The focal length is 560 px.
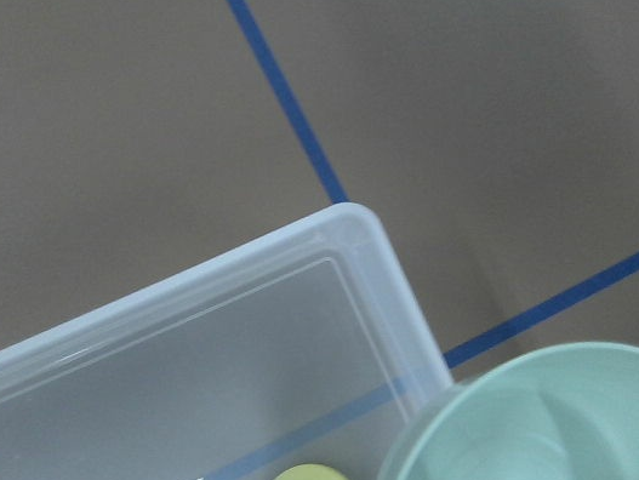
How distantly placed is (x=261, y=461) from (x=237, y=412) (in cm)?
3.1

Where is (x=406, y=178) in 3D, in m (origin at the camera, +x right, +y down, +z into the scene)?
(0.052, -0.036, 0.336)

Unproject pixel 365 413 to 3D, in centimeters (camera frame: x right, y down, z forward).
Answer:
(2.7, 10.1, 32.3)

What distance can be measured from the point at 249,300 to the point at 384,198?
0.100 m

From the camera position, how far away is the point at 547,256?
33.6 centimetres

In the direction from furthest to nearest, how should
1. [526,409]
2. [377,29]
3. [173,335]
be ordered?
[377,29] > [173,335] > [526,409]

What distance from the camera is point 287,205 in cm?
33.1

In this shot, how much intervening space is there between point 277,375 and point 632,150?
0.838ft

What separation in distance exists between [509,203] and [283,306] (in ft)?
0.489

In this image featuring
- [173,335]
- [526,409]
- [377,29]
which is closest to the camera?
[526,409]

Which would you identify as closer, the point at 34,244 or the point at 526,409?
the point at 526,409

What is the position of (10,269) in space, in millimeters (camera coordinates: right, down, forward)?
(-174, 17, 321)

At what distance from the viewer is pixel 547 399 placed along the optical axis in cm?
20.5

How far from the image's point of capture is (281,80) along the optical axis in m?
0.337

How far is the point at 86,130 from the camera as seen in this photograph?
0.330 metres

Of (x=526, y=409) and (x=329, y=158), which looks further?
(x=329, y=158)

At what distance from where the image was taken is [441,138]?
339mm

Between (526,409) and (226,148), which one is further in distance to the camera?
(226,148)

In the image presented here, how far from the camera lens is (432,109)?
0.340 m

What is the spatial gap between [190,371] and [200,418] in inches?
1.07

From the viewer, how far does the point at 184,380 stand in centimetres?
32.0

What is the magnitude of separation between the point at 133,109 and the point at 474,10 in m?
0.213

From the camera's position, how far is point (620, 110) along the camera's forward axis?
1.135ft
